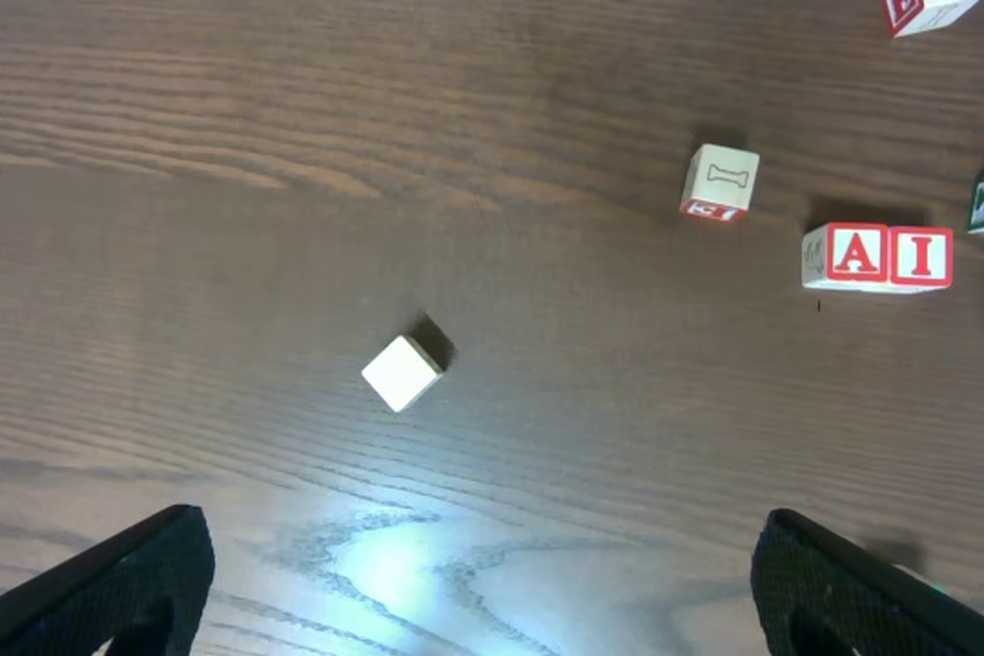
### The plain wood block at column 401, row 372: left or right of the hand?
[A] right
[B] left
[B]

### distance camera the plain wood block at column 401, row 372
[A] 318mm
[B] 169mm
[A]

